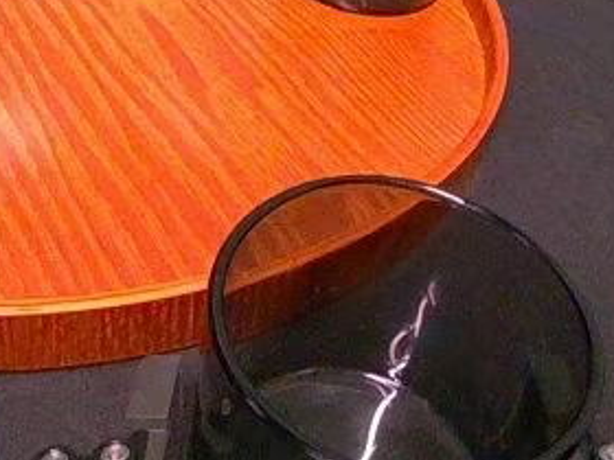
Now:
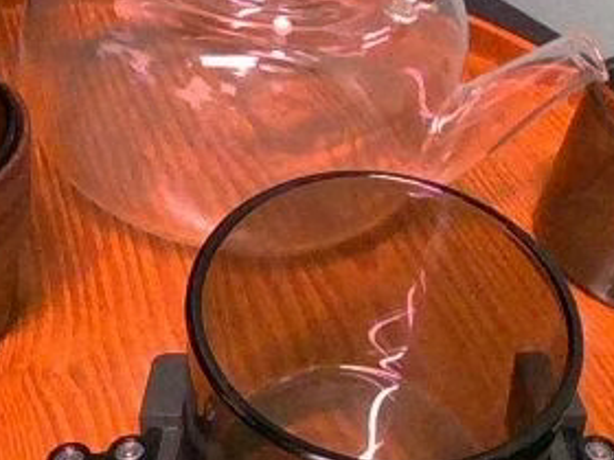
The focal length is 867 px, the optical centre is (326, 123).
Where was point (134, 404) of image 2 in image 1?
out of view
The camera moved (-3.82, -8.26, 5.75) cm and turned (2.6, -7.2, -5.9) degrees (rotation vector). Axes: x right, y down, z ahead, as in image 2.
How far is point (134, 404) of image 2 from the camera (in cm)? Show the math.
In image 1: out of view, so can't triangulate
Depth by eye ≈ 21.3 cm
